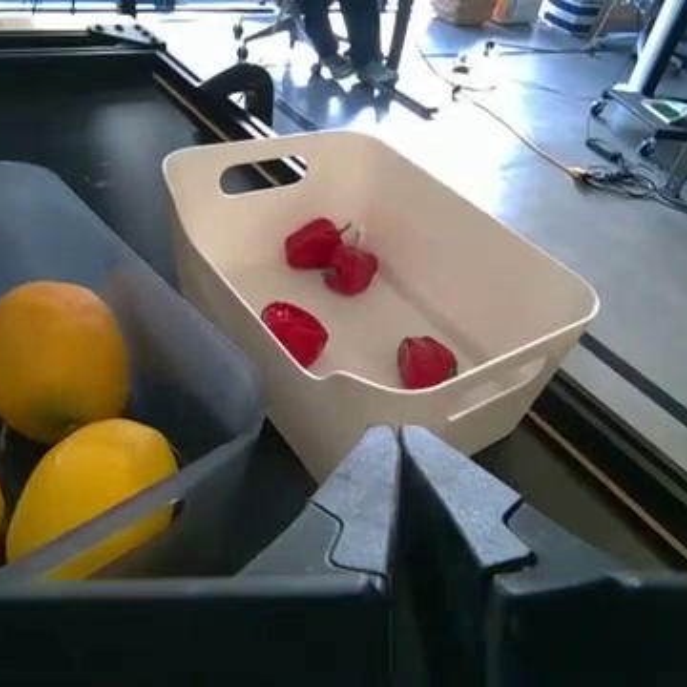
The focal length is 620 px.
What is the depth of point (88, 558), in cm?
16.6
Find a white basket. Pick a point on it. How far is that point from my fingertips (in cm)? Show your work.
Where the fingertips would meet: at (405, 450), depth ~ 10.9 cm
White basket: at (470, 287), depth ~ 34.4 cm
Ahead = object depth - fingertip depth = 34.4 - 10.9 = 23.5 cm
Right of the fingertips ~ 5.9 cm
Down from the fingertips ~ -5.0 cm
Straight-line distance = sqrt(ahead**2 + right**2 + down**2) = sqrt(23.5**2 + 5.9**2 + (-5.0)**2) = 24.7 cm
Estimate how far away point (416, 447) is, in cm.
9.2
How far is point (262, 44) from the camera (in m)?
3.373
